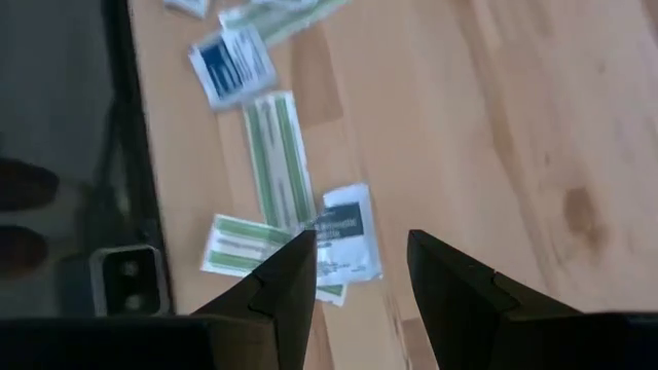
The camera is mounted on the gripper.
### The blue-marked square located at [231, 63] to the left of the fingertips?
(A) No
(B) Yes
B

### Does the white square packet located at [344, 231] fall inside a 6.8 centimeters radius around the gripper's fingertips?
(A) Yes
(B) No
B

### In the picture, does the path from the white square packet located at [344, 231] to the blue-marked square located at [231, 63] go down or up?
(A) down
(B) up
B

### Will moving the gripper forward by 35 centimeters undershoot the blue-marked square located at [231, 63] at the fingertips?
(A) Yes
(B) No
B

